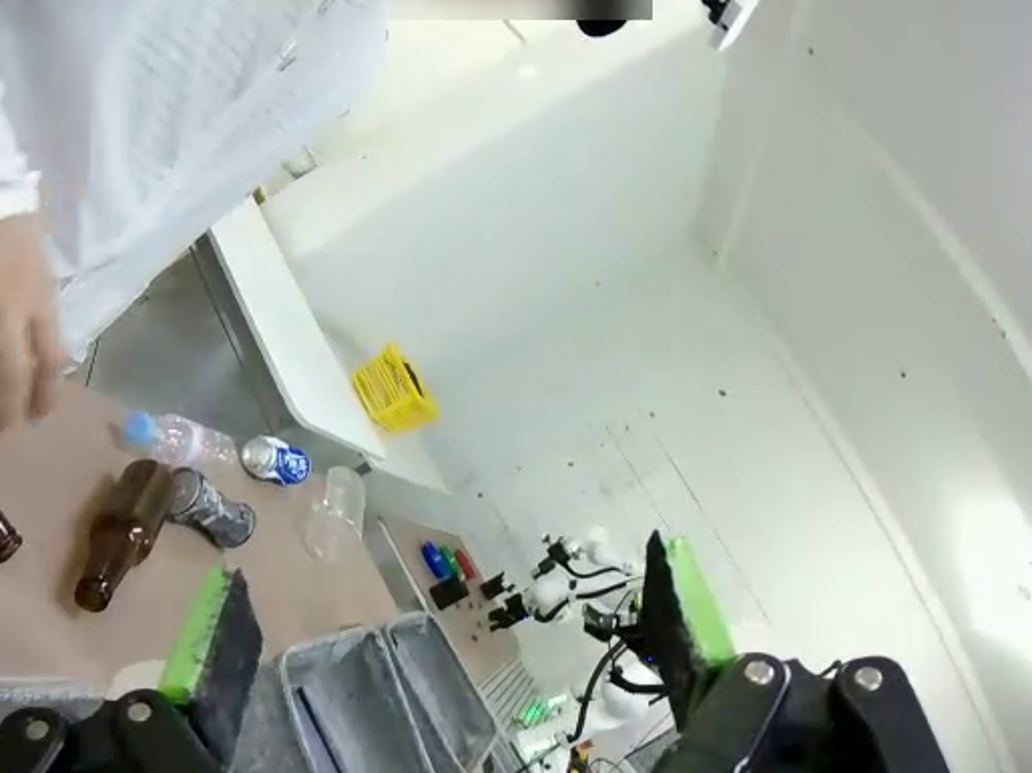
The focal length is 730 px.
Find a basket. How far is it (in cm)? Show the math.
Pixel: (394, 392)
Endpoints: (370, 361), (416, 427)
Span in the image = √((416 - 370)² + (427 - 361)²) = 80 px
Physical span ≈ 26.8 cm
Depth = focal length × physical span / span in the image = 730 × 26.8 / 80 = 244.6 cm
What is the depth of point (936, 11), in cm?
127.8
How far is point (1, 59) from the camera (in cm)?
44.4
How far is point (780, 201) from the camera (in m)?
2.57
